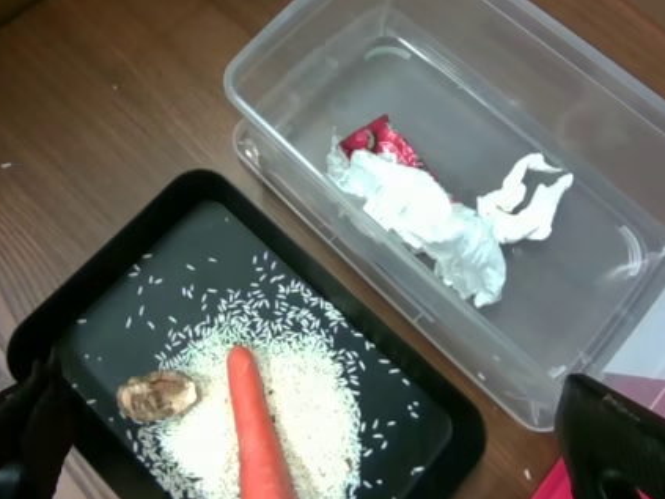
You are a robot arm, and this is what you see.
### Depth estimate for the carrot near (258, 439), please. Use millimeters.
324 mm

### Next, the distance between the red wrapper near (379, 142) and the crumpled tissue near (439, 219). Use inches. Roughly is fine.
4 in

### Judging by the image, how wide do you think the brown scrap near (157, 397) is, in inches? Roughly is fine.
1 in

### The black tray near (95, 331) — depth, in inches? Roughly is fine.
14 in

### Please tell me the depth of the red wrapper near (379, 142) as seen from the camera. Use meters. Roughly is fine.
0.39 m

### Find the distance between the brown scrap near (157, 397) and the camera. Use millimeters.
324 mm

